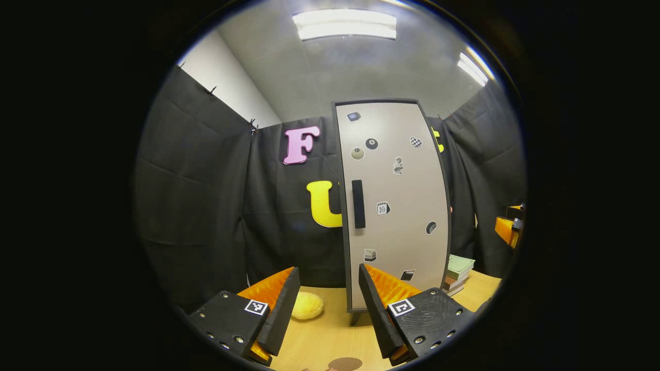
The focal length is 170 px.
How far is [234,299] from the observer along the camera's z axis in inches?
2.61

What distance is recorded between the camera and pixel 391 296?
0.082 m

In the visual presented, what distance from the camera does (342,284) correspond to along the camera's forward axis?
765 millimetres
